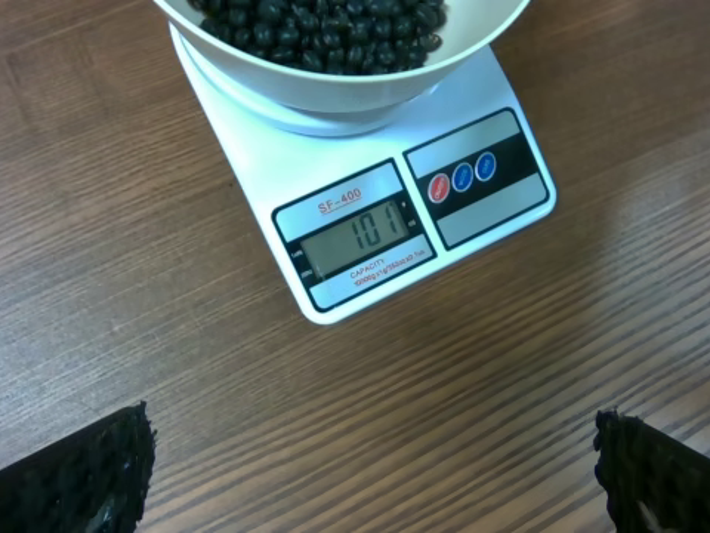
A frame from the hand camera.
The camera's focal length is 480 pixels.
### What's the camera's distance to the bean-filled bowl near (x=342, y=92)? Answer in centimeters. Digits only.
17

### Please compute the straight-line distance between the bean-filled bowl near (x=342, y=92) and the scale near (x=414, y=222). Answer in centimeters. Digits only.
9

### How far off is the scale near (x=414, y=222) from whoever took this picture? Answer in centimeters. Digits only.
24

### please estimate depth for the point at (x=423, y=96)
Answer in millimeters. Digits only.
247

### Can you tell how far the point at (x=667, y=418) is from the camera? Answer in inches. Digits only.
11

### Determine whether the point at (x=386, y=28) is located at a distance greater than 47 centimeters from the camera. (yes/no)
No

